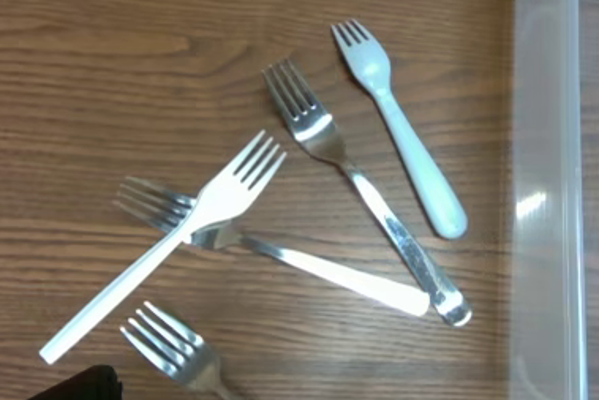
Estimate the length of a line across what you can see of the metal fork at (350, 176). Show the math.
True span ≈ 19.9 cm
Edge pixels: (269, 68), (462, 325)
Apparent span = √((462 − 269)² + (325 − 68)²) = 321 px
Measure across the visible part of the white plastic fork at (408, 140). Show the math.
True span ≈ 15.7 cm
Edge pixels: (347, 23), (459, 235)
Apparent span = √((459 − 347)² + (235 − 23)²) = 240 px
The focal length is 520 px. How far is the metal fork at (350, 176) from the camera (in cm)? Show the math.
Depth = focal length × true span / apparent span = 520 × 19.9 / 321 = 32.2 cm
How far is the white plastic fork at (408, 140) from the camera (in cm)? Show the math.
Depth = focal length × true span / apparent span = 520 × 15.7 / 240 = 34.0 cm
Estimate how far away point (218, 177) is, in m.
0.30
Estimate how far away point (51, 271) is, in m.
0.28
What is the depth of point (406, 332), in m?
0.30
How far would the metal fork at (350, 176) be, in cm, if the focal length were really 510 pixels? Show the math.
Depth = focal length × true span / apparent span = 510 × 19.9 / 321 = 31.6 cm
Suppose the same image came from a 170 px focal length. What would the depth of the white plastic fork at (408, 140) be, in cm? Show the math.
Depth = focal length × true span / apparent span = 170 × 15.7 / 240 = 11.1 cm
